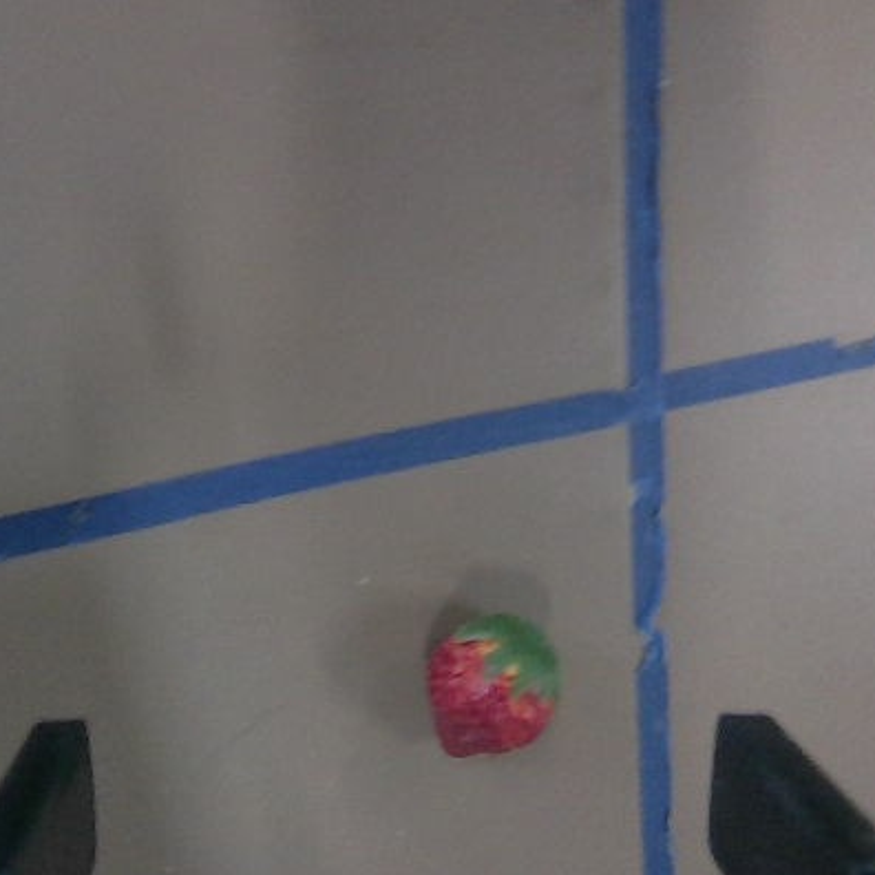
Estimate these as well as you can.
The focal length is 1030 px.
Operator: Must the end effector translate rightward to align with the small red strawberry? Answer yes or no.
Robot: yes
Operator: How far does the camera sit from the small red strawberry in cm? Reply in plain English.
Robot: Measured from the camera, the small red strawberry is 23.8 cm away.
